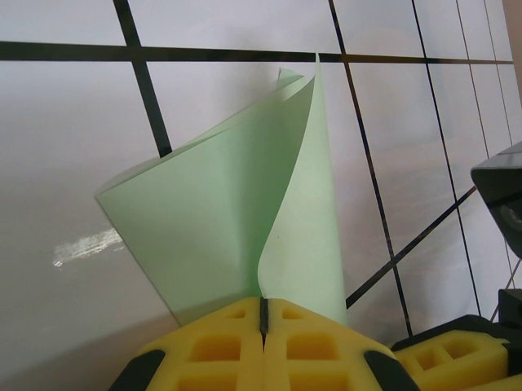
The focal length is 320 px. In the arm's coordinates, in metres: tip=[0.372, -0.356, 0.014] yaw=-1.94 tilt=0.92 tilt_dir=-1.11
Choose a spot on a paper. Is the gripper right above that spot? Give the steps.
Paper: pixel (227, 221)
Going straight down, the gripper lands at: (250, 311)
Offset right in the picture: about -0.011 m
Offset up in the picture: about 0.027 m
Picture right, in the arm's axes = (cos(yaw), sin(yaw)) = (cos(-1.94), sin(-1.94)) = (-0.361, -0.933)
Picture up, in the arm's axes = (-sin(yaw), cos(yaw)) = (0.933, -0.361)
Move = offset right * picture right + offset up * picture up = -0.011 * (-0.361, -0.933) + 0.027 * (0.933, -0.361) = (0.029, 0.001) m
New position = tip + move = (0.372, -0.356) + (0.029, 0.001) = (0.401, -0.355) m
Distance to move = sqrt(0.029^2 + 0.001^2) = 0.029 m
Lined up (within 0.02 m)? 0.029 >= 0.02, so no
